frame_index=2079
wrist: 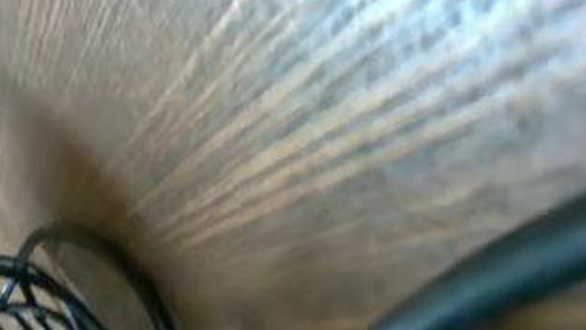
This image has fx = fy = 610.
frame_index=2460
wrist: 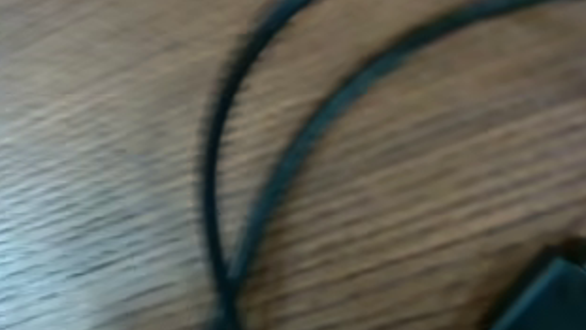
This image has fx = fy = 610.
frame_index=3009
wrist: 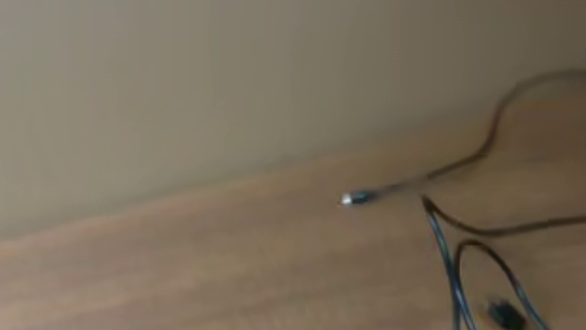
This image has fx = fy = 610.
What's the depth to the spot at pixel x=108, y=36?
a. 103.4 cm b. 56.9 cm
b.
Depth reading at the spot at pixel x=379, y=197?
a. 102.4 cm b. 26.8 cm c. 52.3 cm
c.
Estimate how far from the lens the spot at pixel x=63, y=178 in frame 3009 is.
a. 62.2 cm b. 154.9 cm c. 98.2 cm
a.
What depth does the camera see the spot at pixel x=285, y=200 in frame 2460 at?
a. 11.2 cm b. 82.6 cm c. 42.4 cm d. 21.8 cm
a.
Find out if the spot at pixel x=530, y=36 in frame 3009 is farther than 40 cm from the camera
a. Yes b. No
a.
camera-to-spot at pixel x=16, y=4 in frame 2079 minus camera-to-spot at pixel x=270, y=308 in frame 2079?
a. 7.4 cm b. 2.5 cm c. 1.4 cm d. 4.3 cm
b.
